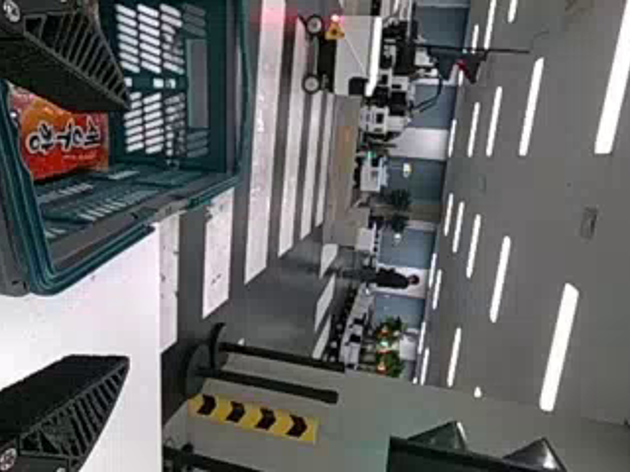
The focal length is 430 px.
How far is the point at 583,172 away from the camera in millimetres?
4001

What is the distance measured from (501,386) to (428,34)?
32.042ft

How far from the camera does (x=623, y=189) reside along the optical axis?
3279 millimetres

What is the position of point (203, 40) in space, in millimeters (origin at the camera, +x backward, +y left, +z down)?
(-427, 114, -200)

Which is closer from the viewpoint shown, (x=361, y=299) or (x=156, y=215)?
(x=156, y=215)

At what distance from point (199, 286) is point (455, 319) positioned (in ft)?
24.61

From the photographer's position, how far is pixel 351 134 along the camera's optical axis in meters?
7.72

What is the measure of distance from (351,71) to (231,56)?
157.38 inches

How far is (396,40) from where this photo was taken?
26.507ft

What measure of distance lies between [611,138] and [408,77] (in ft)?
21.91

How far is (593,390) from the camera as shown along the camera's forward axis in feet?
10.75

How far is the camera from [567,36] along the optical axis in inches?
192.17

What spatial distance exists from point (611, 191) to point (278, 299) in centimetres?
305.8

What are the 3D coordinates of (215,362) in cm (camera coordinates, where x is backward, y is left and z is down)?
(-284.8, 67.4, 85.8)

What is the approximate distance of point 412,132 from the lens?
12.21m

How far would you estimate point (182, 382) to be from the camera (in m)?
2.46

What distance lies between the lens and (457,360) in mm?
8239

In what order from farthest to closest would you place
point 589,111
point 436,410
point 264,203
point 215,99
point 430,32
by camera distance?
point 430,32, point 589,111, point 264,203, point 436,410, point 215,99

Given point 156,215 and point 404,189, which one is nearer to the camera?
point 156,215

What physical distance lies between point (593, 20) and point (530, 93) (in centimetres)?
173.8

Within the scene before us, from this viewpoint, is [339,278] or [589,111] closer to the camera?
[589,111]

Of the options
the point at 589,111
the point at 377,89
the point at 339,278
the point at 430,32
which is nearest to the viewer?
the point at 589,111

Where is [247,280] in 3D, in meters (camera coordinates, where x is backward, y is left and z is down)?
(-3.362, 0.542, 0.351)
